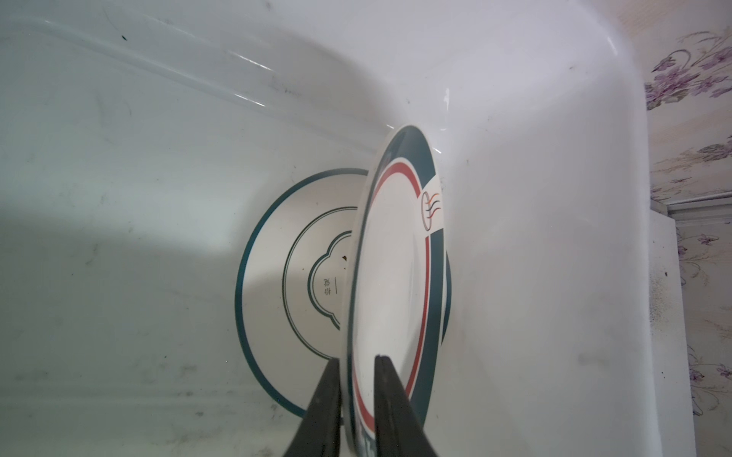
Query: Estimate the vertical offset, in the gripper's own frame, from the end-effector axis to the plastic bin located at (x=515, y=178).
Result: up: 1.1 inches
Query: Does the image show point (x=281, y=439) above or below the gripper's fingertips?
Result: below
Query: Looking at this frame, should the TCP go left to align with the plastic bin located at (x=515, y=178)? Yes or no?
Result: no
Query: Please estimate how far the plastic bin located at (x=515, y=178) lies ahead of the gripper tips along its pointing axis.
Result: approx. 5.4 inches
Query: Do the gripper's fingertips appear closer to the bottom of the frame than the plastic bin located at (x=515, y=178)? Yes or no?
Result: yes
